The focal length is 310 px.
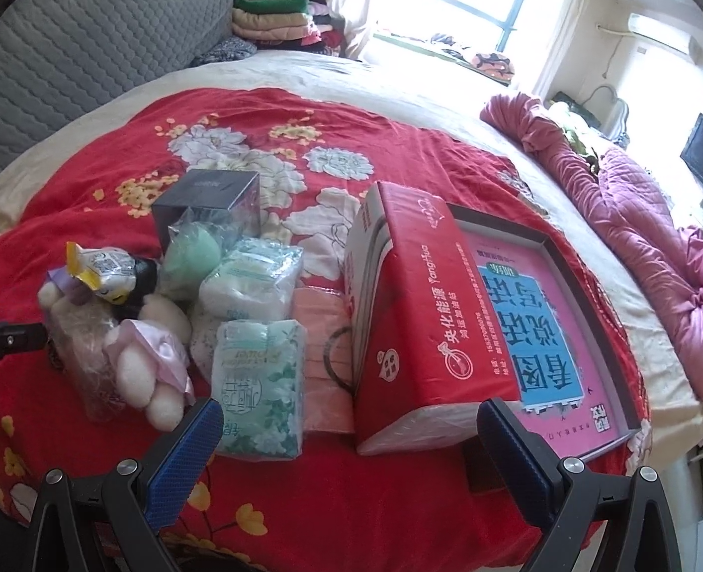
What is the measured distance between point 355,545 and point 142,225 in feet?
1.10

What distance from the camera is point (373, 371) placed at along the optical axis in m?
0.16

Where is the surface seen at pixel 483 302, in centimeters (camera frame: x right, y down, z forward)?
(7.9, 0.9, 17.2)

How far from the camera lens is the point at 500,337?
159mm

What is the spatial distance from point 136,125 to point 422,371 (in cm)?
60.3

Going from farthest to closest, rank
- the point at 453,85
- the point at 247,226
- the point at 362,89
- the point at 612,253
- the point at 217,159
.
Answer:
the point at 453,85 → the point at 362,89 → the point at 612,253 → the point at 217,159 → the point at 247,226

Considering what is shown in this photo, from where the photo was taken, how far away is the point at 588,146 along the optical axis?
0.83 meters

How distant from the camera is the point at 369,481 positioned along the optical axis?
160mm

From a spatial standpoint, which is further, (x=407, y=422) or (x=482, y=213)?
(x=482, y=213)

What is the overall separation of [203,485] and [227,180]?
23.2 centimetres

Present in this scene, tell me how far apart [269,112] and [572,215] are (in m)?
0.73

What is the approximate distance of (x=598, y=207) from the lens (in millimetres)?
602

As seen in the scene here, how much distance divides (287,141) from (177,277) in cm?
35.4

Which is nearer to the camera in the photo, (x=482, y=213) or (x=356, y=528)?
(x=356, y=528)

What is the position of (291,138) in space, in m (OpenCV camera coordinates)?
(-0.099, -0.247, 0.463)

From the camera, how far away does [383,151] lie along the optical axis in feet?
1.63

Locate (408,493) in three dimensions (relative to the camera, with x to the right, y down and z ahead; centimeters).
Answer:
(3.6, 12.9, 16.0)

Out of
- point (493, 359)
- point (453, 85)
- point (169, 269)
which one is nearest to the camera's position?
point (493, 359)

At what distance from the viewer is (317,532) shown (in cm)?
13.2

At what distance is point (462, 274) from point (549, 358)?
0.17 metres

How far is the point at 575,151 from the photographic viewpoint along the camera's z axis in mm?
781

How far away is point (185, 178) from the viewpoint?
239mm

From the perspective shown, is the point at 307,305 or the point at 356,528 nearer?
the point at 356,528
